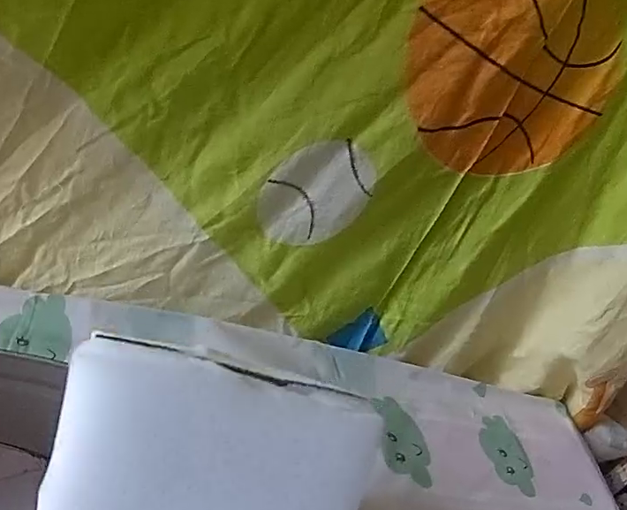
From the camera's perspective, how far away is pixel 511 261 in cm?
35.2

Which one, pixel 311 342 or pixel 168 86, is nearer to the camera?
pixel 168 86

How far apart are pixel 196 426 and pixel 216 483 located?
10mm

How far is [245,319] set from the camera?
34.0cm

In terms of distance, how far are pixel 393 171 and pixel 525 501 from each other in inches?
8.39

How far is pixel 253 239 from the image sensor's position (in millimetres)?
315

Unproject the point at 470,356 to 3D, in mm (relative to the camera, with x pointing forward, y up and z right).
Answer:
(391, -68, 119)

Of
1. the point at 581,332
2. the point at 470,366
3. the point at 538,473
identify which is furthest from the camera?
the point at 470,366

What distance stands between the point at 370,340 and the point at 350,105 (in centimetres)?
16.3

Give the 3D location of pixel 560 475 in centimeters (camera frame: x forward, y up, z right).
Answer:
(34.0, -13.9, 18.6)

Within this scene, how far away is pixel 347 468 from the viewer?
0.084 metres

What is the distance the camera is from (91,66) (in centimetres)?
25.1

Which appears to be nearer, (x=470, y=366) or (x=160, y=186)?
(x=160, y=186)

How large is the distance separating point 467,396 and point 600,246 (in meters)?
0.145

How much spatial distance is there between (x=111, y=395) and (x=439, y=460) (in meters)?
0.269

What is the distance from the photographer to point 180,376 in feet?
0.263

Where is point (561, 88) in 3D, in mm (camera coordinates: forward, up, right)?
(293, 107, 152)

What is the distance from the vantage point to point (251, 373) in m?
0.085

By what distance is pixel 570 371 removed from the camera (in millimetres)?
383

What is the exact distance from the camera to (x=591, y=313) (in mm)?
354

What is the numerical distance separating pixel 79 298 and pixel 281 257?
12.1 centimetres

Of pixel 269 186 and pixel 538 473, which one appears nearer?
pixel 269 186

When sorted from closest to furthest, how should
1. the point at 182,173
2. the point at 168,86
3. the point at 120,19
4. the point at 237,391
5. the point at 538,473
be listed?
the point at 237,391, the point at 120,19, the point at 168,86, the point at 182,173, the point at 538,473
